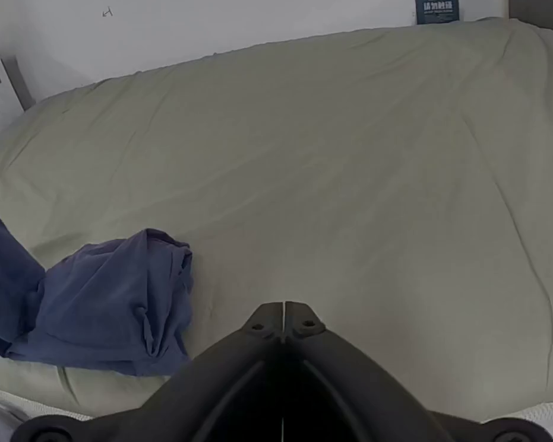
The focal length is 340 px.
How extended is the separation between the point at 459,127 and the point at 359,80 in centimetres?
26.7

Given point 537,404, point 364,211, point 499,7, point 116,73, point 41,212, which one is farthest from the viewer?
point 116,73

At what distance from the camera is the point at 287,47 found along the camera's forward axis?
941mm

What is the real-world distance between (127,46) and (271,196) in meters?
1.170

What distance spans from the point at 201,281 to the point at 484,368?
0.937ft

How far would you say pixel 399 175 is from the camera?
1.362ft

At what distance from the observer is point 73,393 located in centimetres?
27.6

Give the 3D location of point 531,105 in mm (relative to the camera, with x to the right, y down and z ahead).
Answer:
(444, -182, 449)

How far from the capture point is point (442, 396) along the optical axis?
0.742ft

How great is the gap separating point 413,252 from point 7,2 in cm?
186.3

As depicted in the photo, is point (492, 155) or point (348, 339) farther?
point (492, 155)

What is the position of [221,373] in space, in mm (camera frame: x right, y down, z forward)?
(-13, 37, 77)

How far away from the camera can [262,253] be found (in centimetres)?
37.2

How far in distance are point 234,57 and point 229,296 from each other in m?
0.868

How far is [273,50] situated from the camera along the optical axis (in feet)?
3.109

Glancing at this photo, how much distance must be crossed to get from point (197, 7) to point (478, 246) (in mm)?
1214

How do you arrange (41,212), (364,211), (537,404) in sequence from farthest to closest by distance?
(41,212)
(364,211)
(537,404)

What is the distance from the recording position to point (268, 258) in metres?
0.365

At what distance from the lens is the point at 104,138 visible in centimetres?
69.4

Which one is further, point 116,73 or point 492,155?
point 116,73

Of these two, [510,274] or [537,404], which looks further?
[510,274]

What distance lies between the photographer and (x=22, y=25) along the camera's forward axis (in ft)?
3.594

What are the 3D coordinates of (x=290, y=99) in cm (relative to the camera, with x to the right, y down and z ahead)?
(2.7, -24.1, 63.8)
